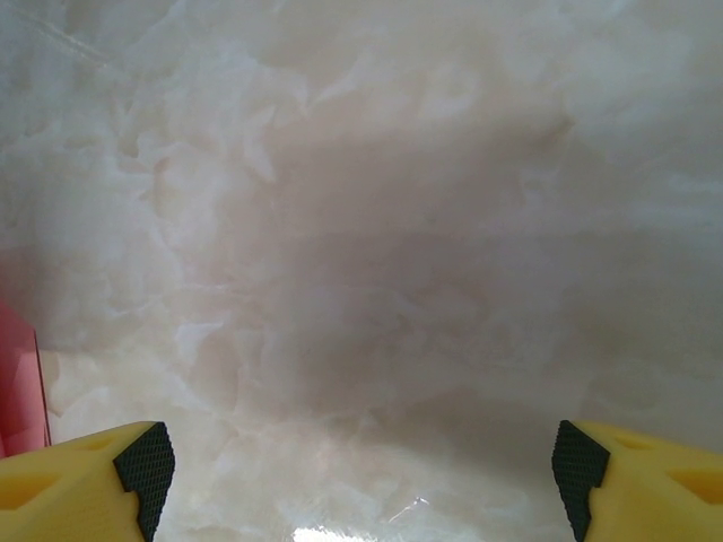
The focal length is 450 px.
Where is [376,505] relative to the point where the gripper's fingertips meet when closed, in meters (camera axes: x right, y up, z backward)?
(0.003, -0.025, -0.023)

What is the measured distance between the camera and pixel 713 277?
0.089 meters

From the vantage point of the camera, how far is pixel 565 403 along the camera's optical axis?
99mm

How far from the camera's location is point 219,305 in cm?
14.7

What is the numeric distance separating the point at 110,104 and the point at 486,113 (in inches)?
6.18

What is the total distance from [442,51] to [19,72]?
22.0 cm

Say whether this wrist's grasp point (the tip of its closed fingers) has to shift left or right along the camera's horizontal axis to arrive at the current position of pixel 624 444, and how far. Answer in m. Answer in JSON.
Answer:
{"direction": "right", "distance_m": 0.046}

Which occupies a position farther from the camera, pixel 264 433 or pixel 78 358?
pixel 78 358

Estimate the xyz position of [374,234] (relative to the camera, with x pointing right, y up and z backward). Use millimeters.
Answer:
(4, 12, -124)

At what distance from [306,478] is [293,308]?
0.049 m

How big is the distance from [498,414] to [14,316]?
0.216 metres

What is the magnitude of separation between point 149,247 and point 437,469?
127 millimetres

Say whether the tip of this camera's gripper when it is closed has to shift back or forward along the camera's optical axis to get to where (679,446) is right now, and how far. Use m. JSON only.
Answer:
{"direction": "back", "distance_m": 0.017}

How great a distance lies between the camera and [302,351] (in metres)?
0.131

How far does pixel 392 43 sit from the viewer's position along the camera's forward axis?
0.127 m

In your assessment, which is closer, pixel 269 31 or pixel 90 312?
pixel 269 31

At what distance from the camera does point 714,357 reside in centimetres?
8.8

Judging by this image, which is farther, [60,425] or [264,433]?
[60,425]

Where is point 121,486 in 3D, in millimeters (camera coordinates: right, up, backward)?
(-42, -37, -77)

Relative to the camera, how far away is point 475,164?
113mm

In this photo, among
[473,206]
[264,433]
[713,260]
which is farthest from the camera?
[264,433]

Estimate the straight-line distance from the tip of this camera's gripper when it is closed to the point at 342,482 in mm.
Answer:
36

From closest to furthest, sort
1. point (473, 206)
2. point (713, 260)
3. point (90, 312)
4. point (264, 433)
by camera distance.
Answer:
1. point (713, 260)
2. point (473, 206)
3. point (264, 433)
4. point (90, 312)

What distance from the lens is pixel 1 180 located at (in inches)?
8.60

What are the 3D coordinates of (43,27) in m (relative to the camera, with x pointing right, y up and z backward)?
(-0.154, 0.120, -0.213)

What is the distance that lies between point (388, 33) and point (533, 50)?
4.2 cm

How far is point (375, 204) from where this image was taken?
125mm
